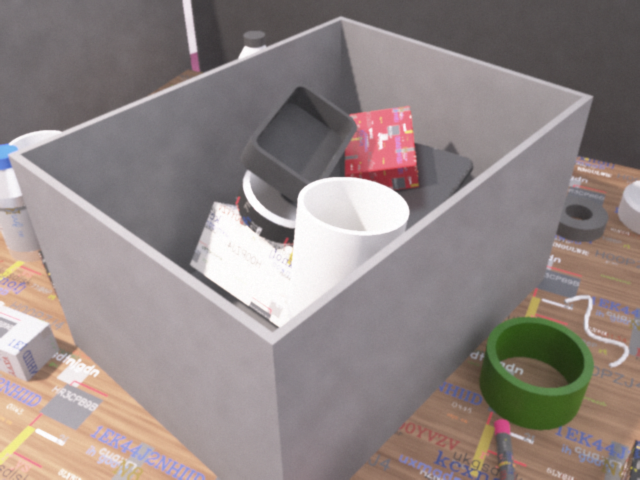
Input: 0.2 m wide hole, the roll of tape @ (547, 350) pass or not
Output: Yes.
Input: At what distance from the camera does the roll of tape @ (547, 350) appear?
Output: Roughly 0.627 m.
